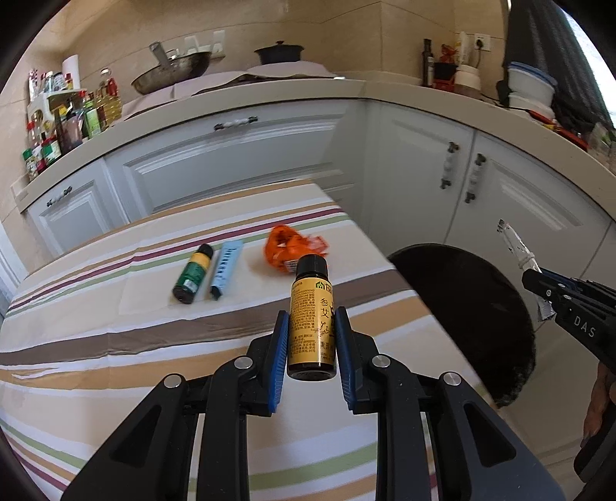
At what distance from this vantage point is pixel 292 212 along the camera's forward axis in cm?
31.4

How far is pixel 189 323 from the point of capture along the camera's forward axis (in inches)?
7.33

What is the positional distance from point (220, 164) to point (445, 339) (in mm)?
660

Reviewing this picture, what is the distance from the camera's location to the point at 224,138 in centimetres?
55.4

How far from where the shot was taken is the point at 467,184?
1.406 feet

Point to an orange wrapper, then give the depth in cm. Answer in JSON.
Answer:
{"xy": [287, 249], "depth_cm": 21.1}

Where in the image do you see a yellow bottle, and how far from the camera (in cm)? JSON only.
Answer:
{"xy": [310, 320], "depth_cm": 10.9}

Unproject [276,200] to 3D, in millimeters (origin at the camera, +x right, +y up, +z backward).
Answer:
(-52, 88, -344)

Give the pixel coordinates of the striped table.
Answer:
[116, 347]

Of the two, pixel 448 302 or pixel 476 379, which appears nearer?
pixel 476 379

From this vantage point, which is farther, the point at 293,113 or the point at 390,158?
the point at 390,158

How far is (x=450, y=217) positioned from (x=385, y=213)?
0.918ft

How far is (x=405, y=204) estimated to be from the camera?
663mm

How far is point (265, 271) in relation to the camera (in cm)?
23.3

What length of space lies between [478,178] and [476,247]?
0.167 metres

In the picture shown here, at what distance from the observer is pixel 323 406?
5.34 inches

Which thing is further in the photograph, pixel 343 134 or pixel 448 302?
pixel 343 134

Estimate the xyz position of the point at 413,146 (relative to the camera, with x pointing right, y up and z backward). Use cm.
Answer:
(27.8, 30.4, -54.6)

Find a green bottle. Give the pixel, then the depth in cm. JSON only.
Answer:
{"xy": [193, 274], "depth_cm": 20.6}

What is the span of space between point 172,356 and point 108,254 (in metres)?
0.243

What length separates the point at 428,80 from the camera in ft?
2.071

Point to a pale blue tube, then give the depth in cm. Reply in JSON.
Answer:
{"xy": [226, 269], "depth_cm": 22.0}
